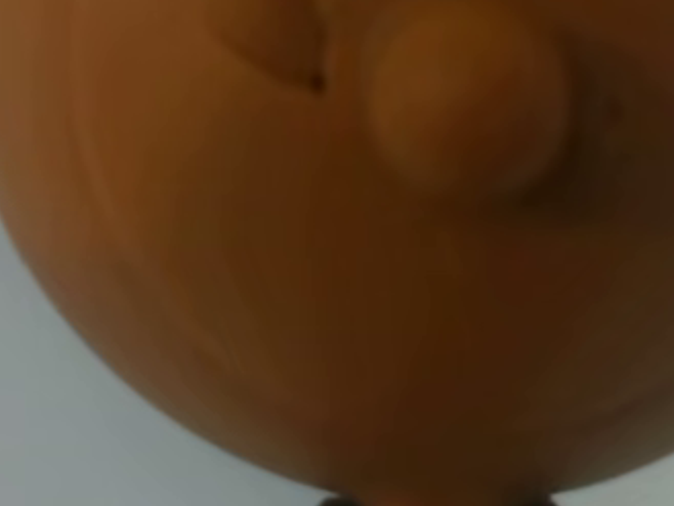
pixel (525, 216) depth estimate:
9.3 cm
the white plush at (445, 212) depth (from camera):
No white plush visible
